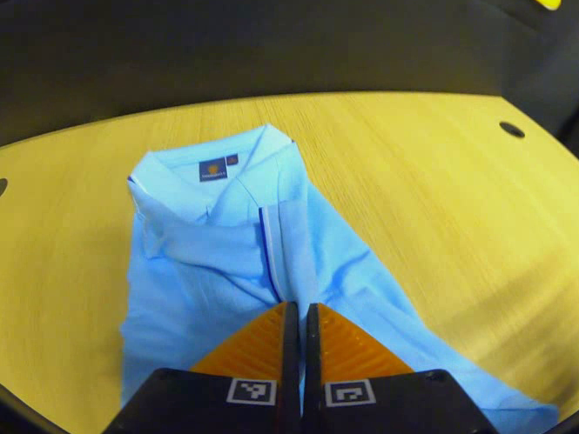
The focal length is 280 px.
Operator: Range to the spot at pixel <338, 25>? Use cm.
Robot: 25.9 centimetres
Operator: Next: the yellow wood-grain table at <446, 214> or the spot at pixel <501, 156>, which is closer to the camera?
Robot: the yellow wood-grain table at <446, 214>
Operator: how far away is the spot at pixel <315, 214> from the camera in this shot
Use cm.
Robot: 23.5 centimetres
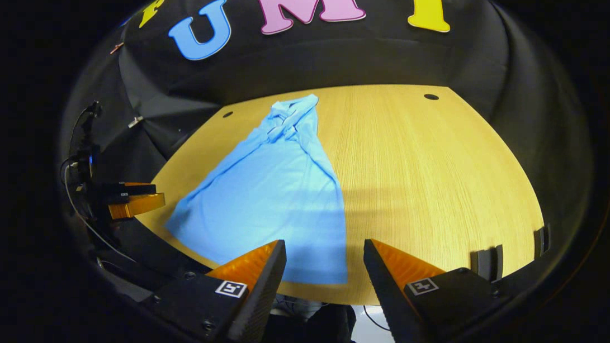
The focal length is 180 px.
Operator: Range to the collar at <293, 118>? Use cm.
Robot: 45.9 centimetres
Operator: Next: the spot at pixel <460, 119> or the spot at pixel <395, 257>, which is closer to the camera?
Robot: the spot at pixel <395, 257>
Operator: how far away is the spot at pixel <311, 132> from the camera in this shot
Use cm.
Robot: 41.1 centimetres
